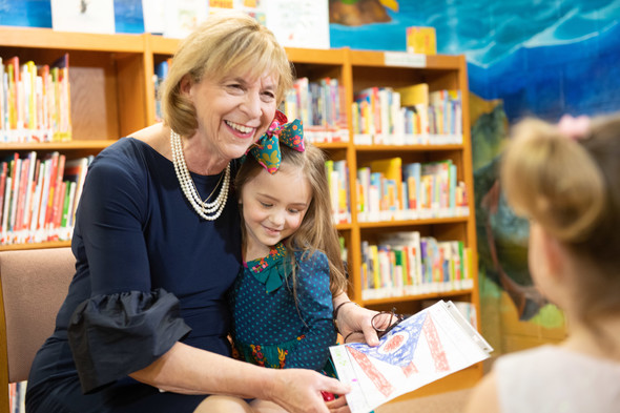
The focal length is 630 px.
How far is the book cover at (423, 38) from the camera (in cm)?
433.6
